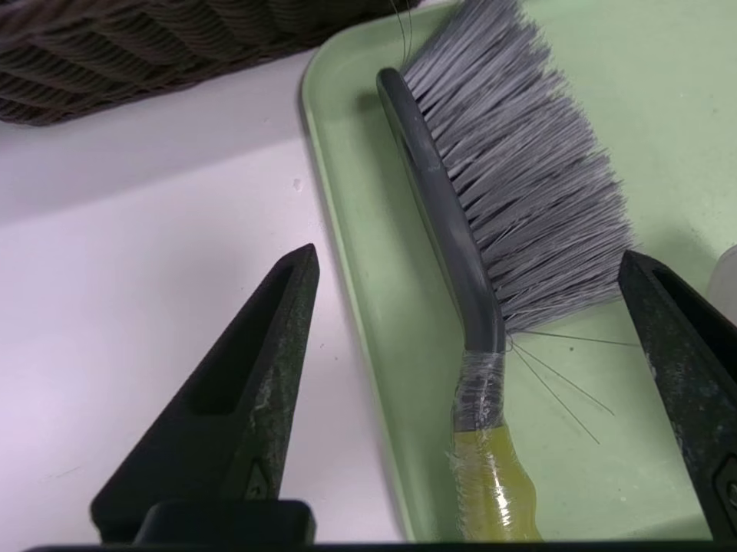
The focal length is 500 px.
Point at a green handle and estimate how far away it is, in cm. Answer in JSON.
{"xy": [497, 493], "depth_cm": 17.6}
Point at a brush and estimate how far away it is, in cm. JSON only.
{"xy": [517, 194], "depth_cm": 20.8}
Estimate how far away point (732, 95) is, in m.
0.241
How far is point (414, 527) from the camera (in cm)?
20.8
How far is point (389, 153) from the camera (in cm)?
24.4
